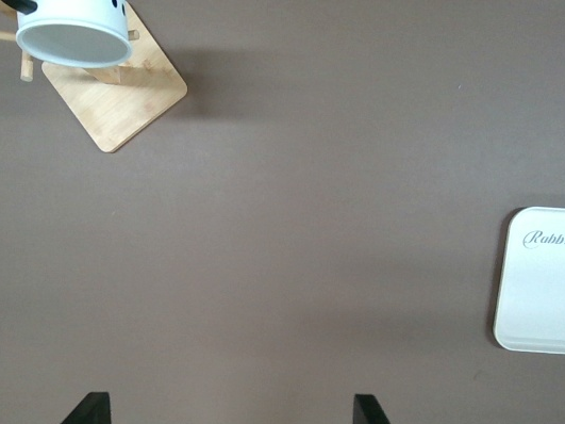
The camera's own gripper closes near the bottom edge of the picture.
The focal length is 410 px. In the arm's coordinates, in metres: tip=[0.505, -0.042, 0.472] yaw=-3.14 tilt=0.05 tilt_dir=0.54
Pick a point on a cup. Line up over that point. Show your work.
Cup: at (75, 38)
Going straight down, the gripper lands at: (265, 265)
Offset right in the picture ~ -0.155 m
Offset up in the picture ~ 0.233 m
Picture right, in the arm's axes = (cos(yaw), sin(yaw)) = (cos(-3.14), sin(-3.14)) = (-1.000, -0.002)
Picture up, in the arm's axes = (-sin(yaw), cos(yaw)) = (0.002, -1.000)
Move = offset right * picture right + offset up * picture up = -0.155 * (-1.000, -0.002) + 0.233 * (0.002, -1.000) = (0.155, -0.233) m
Goal = tip + move = (0.505, -0.042) + (0.155, -0.233) = (0.660, -0.275) m
Distance to move = sqrt(0.155**2 + (-0.233)**2) = 0.280 m
Lined up before moving (within 0.02 m)? 0.280 >= 0.02, so no
